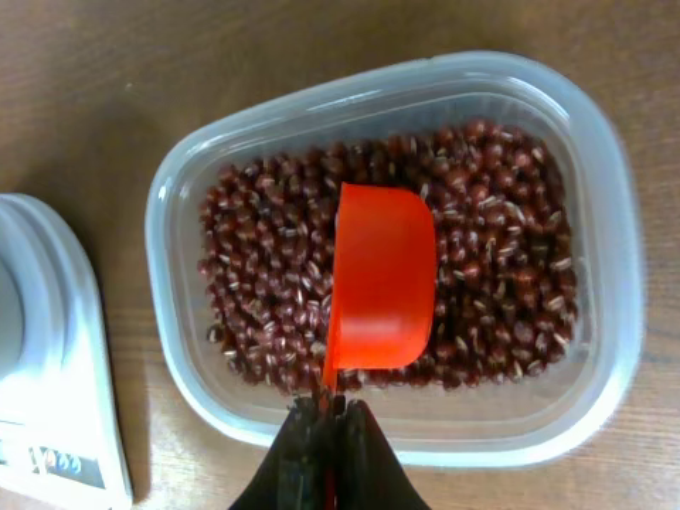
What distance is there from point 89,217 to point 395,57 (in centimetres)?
22.6

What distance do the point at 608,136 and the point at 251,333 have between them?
0.452 ft

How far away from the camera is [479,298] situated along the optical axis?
155 mm

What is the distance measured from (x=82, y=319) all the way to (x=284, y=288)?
0.585 feet

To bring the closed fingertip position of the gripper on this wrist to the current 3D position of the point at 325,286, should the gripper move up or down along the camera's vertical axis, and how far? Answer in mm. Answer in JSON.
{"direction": "up", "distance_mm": 23}

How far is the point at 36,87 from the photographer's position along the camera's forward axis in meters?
0.318

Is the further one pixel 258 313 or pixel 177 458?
pixel 177 458

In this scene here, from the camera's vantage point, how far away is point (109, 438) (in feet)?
0.966

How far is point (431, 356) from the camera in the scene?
161mm

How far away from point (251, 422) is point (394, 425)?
53 mm

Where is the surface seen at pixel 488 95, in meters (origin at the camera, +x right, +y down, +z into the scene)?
(0.041, -0.044, 0.126)

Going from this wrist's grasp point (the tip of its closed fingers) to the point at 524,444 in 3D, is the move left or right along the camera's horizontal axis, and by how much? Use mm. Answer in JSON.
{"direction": "right", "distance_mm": 51}

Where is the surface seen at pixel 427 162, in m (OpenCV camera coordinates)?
(0.030, -0.032, 0.159)

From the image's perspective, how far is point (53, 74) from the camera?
1.014 ft

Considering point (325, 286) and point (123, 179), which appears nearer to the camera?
point (325, 286)

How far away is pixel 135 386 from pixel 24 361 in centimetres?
6.7

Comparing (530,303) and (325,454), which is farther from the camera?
(530,303)

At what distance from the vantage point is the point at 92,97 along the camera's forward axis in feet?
0.964

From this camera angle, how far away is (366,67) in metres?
0.212

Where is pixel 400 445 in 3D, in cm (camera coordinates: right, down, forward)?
(1.9, 6.0, 14.4)

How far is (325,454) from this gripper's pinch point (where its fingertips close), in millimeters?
22

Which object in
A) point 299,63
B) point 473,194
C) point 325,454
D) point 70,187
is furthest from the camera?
point 70,187

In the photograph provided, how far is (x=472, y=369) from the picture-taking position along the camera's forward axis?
0.513 ft

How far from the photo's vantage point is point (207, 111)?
0.254 meters

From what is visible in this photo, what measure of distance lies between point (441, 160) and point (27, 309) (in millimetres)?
265

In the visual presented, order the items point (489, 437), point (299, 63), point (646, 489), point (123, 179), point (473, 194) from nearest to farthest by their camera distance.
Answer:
point (489, 437) < point (473, 194) < point (646, 489) < point (299, 63) < point (123, 179)

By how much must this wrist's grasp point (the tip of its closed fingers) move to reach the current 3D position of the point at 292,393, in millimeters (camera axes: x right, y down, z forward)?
(-18, 18, 80)
